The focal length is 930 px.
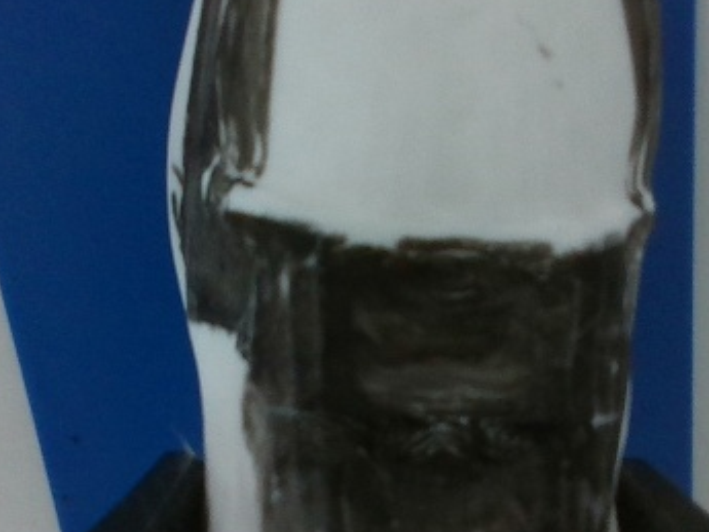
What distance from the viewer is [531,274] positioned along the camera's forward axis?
8.3 cm

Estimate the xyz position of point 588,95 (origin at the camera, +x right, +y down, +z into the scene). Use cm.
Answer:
(2.1, -1.5, 8.4)

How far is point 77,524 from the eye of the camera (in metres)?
0.153

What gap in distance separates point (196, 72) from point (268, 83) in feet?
0.044

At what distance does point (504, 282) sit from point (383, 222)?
12 mm

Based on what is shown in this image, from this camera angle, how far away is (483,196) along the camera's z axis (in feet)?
0.266

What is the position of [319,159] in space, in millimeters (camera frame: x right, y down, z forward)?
(-3, -9, 81)

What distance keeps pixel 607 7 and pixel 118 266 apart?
0.085 m

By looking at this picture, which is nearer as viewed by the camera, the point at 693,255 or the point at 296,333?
the point at 296,333

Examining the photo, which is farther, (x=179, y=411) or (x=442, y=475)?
(x=179, y=411)

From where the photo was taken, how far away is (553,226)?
83 millimetres

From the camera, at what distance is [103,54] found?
133 millimetres

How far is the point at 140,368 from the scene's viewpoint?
0.146 meters

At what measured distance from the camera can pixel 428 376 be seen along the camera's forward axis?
3.25 inches

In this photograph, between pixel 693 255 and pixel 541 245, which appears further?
pixel 693 255

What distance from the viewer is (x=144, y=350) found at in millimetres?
145

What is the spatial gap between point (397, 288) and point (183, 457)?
4.7 cm

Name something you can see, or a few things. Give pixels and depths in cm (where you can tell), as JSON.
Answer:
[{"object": "mat", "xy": [48, 150]}, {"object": "shoe", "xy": [414, 150], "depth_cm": 8.0}]
